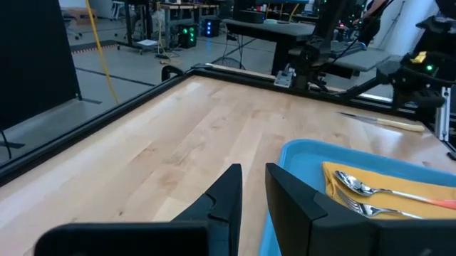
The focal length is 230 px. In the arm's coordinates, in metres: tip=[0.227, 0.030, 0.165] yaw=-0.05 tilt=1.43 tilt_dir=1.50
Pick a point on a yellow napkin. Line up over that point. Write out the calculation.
Yellow napkin: at (382, 200)
Where the gripper would land: below the image
Gap right in the image ≈ 0.250 m
Gap up in the image ≈ 0.173 m
Image right, in the arm's axes = (cos(yaw), sin(yaw)) = (cos(-0.05), sin(-0.05)) = (0.999, -0.050)
Image up, in the arm's axes = (-sin(yaw), cos(yaw)) = (0.050, 0.999)
Move = gap right × image right + gap up × image up = 0.250 × (0.999, -0.050) + 0.173 × (0.050, 0.999) = (0.258, 0.160) m
New position = tip + move = (0.227, 0.030) + (0.258, 0.160) = (0.485, 0.190) m
Distance to move = √(0.258² + 0.160²) = 0.304 m
Lined up before moving (within 0.02 m)? 0.304 ≥ 0.02, so no
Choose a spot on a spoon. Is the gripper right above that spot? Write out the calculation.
Spoon: at (350, 181)
Where the gripper would land: below the image
Gap right in the image ≈ 0.208 m
Gap up in the image ≈ 0.200 m
Image right, in the arm's axes = (cos(yaw), sin(yaw)) = (cos(-0.05), sin(-0.05)) = (0.999, -0.050)
Image up, in the arm's axes = (-sin(yaw), cos(yaw)) = (0.050, 0.999)
Move = gap right × image right + gap up × image up = 0.208 × (0.999, -0.050) + 0.200 × (0.050, 0.999) = (0.218, 0.189) m
New position = tip + move = (0.227, 0.030) + (0.218, 0.189) = (0.445, 0.219) m
Distance to move = √(0.218² + 0.189²) = 0.289 m
Lined up (within 0.02 m)? 0.289 ≥ 0.02, so no
